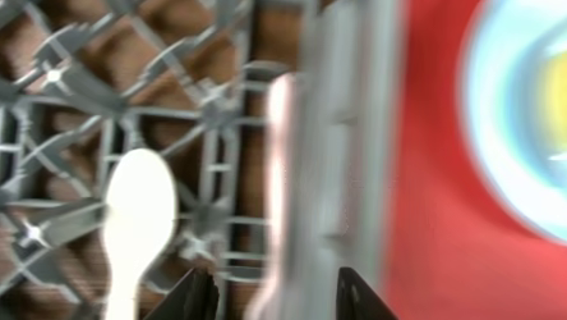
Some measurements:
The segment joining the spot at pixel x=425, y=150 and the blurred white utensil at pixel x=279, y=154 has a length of 9.5 cm.
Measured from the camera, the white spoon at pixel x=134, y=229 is 18.8 cm away.
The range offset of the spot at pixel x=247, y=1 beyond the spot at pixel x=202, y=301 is 13.8 cm.
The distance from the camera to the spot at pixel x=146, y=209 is 18.8 cm.
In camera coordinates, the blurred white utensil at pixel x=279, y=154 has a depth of 21.2 cm.
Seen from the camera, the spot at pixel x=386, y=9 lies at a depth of 14.2 cm.
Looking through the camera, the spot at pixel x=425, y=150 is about 24.9 cm away.
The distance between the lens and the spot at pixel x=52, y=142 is 18.9 cm.
